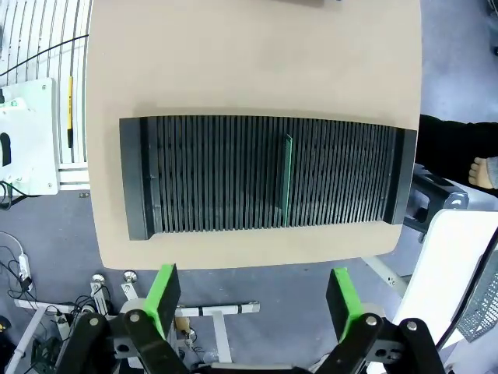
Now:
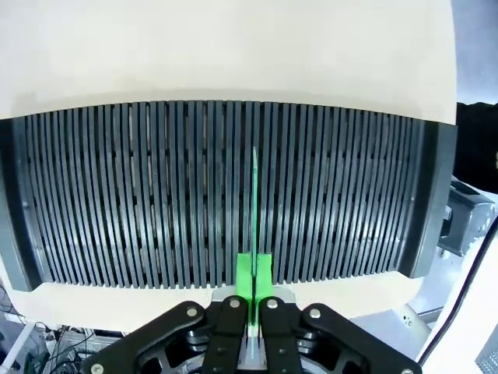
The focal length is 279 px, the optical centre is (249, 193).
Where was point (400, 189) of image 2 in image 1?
[382, 168]
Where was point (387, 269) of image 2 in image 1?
[376, 219]
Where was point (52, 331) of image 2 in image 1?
[63, 314]
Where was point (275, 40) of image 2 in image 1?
[313, 80]
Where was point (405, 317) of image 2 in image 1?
[389, 278]
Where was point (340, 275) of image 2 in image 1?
[346, 221]
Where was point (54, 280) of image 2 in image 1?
[163, 230]
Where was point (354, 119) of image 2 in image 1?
[356, 128]
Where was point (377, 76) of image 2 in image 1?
[369, 102]
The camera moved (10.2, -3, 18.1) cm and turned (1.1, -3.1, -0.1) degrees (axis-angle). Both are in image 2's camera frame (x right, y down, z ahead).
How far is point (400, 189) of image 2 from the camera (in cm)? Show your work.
Match in image 1: (382, 168)
Lens distortion: too large to triangulate
Depth by eye ≈ 26.6 cm
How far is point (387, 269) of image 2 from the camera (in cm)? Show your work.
Match in image 1: (376, 219)
Lens distortion: too large to triangulate
Depth by eye ≈ 29.3 cm
